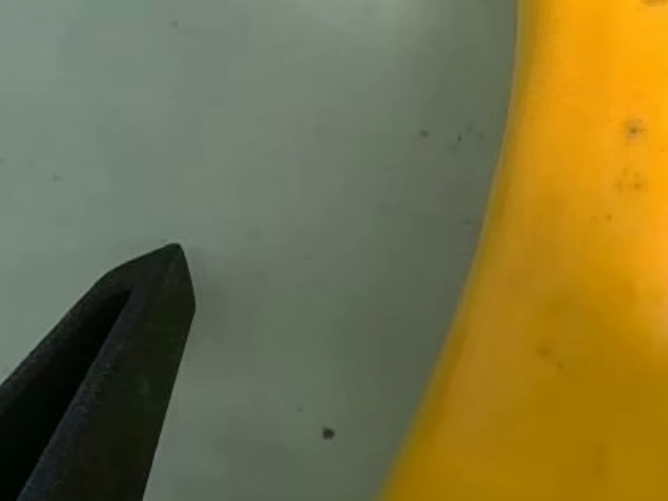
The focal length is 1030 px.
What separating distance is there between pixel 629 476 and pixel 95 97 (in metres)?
0.078

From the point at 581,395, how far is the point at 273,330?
0.051 m

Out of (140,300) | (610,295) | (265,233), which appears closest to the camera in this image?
(610,295)

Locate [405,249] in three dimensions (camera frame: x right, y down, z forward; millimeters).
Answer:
(9, 0, 125)

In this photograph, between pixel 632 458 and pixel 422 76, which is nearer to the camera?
pixel 632 458

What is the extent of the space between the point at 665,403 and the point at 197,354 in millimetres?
65

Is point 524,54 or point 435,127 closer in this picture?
point 524,54

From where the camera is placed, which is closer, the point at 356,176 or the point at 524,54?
the point at 524,54

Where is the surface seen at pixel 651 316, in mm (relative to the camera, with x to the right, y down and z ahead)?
(27, 6, 86)

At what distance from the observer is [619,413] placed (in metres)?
0.087

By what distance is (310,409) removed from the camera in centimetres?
13.0

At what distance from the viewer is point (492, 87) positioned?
0.121m

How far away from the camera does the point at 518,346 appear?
0.295 feet

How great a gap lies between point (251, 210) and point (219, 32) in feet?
0.069

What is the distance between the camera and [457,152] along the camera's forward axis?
4.83 inches

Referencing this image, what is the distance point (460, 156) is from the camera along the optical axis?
0.402 ft

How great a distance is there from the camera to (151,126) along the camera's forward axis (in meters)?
0.129

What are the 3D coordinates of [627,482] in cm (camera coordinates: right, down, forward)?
(2.6, 2.1, 8.8)

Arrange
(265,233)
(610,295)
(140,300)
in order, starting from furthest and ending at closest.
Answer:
(265,233)
(140,300)
(610,295)

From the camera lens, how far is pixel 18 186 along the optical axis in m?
0.133

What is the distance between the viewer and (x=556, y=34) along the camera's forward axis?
8.7 centimetres
